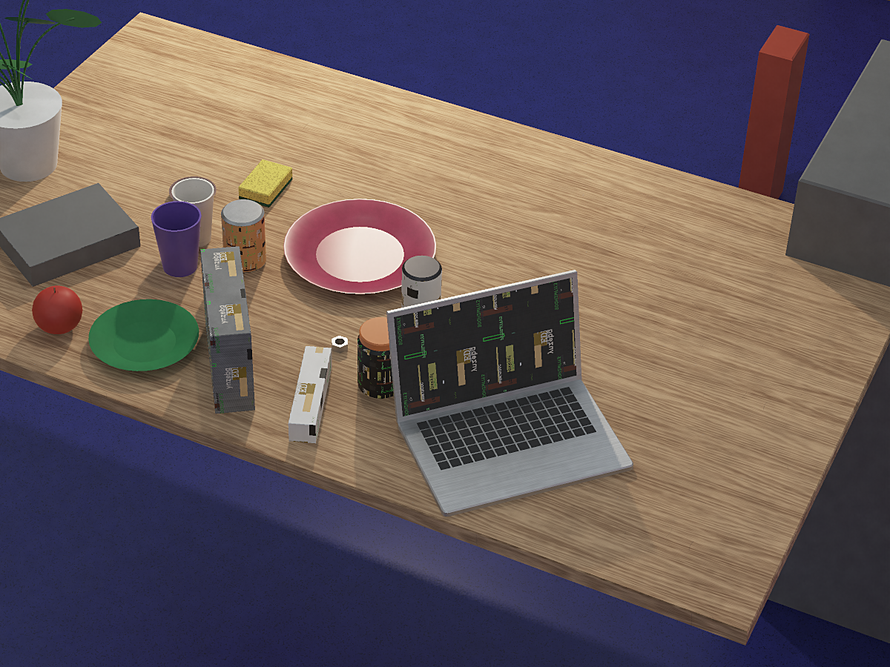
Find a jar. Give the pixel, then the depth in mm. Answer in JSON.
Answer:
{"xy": [374, 359], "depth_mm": 3139}

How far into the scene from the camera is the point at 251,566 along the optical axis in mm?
4092

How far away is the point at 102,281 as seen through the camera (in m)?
3.406

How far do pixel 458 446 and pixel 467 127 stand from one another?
2.906 feet

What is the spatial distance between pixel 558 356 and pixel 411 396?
0.830 ft

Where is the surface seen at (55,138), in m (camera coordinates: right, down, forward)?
(-0.706, -0.355, 3.592)

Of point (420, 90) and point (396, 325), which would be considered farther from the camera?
point (420, 90)

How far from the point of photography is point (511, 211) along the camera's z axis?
3.585 meters

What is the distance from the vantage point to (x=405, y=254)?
3476 millimetres

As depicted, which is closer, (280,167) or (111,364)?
(111,364)

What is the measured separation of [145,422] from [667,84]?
2.678 meters

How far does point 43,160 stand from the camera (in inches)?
141.51

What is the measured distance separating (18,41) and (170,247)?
18.82 inches

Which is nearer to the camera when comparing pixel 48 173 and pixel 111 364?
pixel 111 364

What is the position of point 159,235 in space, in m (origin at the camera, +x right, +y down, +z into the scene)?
(-0.486, -0.167, 3.360)

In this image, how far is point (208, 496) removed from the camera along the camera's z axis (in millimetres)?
4241

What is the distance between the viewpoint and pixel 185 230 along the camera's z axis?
3344mm

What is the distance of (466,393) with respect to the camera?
316.5 centimetres

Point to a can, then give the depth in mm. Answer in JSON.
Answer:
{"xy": [245, 232], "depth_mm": 3371}
